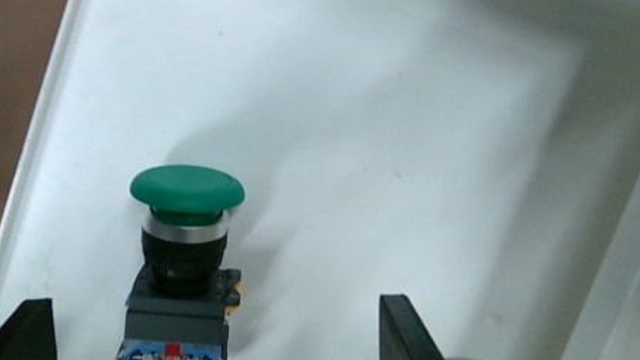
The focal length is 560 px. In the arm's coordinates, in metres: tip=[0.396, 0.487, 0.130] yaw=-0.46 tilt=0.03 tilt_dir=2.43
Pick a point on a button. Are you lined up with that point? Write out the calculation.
Button: at (186, 255)
Spot straight below the gripper: (223, 269)
Gap right in the picture ~ -0.011 m
Gap up in the picture ~ 0.009 m
Picture right, in the arm's axes = (cos(yaw), sin(yaw)) = (cos(-0.46), sin(-0.46)) = (0.896, -0.444)
Picture up, in the arm's axes = (-sin(yaw), cos(yaw)) = (0.444, 0.896)
Move = gap right * picture right + gap up * picture up = -0.011 * (0.896, -0.444) + 0.009 * (0.444, 0.896) = (-0.006, 0.013) m
Target = tip + move = (0.396, 0.487) + (-0.006, 0.013) = (0.390, 0.500) m
Distance to move = sqrt((-0.006)**2 + 0.013**2) = 0.014 m
Lined up (within 0.02 m)? 0.014 < 0.02, so yes
